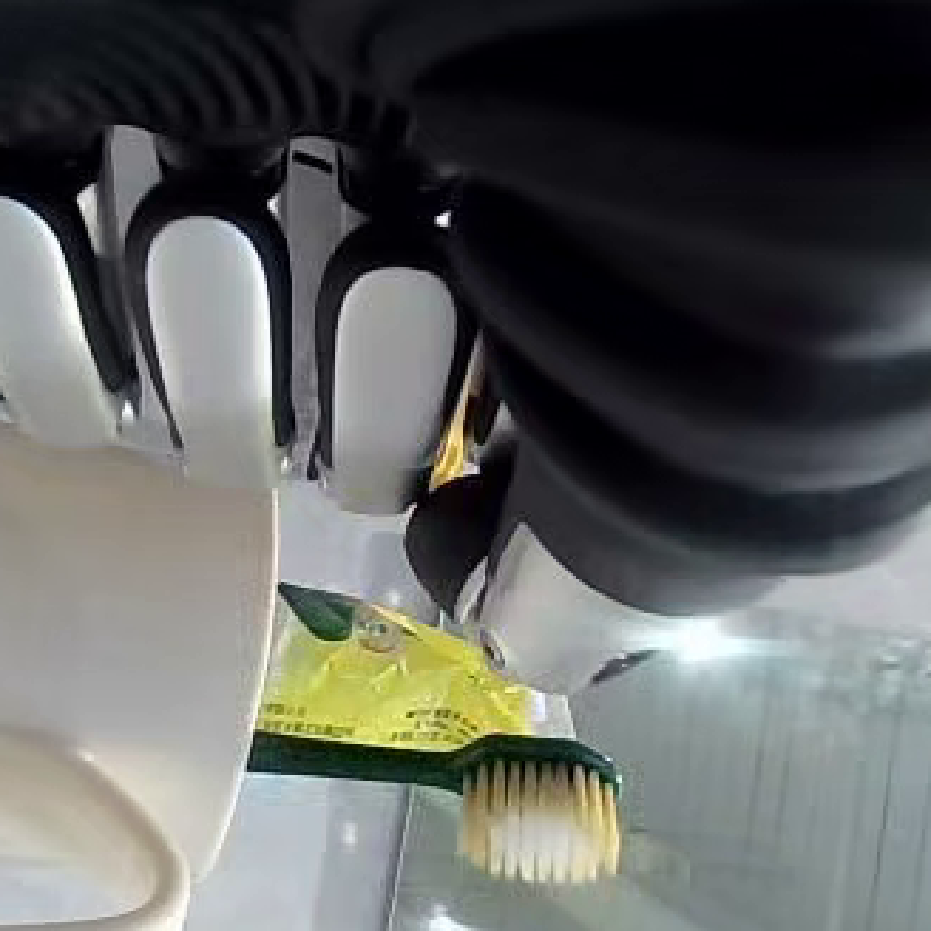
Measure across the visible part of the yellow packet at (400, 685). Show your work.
Physical size ≈ 2.7 cm
Edge pixels: (390, 744), (412, 619)
Size in the image = √((412 − 390)² + (744 − 619)²) = 127 px
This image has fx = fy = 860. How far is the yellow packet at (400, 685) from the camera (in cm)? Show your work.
Distance = focal length × physical size ÷ size in the image = 860 × 2.7 ÷ 127 = 18.3 cm
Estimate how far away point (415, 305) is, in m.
0.089
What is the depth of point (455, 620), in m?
0.117
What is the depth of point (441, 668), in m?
0.189
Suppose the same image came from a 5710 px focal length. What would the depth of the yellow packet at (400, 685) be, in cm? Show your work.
Distance = focal length × physical size ÷ size in the image = 5710 × 2.7 ÷ 127 = 121.4 cm
